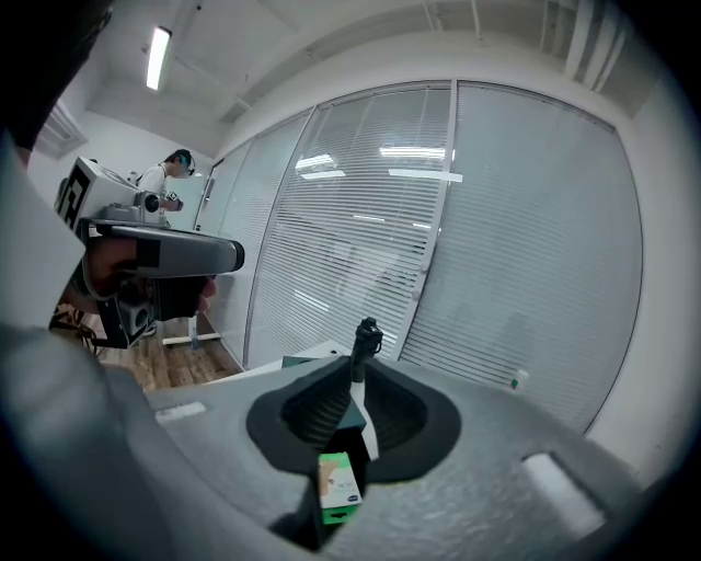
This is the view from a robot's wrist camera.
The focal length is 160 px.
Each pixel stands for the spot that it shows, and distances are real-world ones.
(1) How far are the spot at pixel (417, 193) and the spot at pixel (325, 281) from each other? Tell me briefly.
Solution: That's roughly 618 millimetres.
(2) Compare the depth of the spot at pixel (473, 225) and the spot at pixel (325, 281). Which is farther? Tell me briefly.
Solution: the spot at pixel (325, 281)
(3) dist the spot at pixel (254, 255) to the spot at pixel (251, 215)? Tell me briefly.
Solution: Close to 417 millimetres.
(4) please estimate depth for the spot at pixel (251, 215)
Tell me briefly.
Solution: The spot at pixel (251, 215) sits about 1306 millimetres away.
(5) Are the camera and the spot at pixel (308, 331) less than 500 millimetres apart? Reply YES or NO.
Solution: NO
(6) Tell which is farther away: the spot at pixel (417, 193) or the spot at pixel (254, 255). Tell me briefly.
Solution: Looks like the spot at pixel (254, 255).
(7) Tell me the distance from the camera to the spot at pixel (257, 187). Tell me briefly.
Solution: Its depth is about 1311 millimetres.
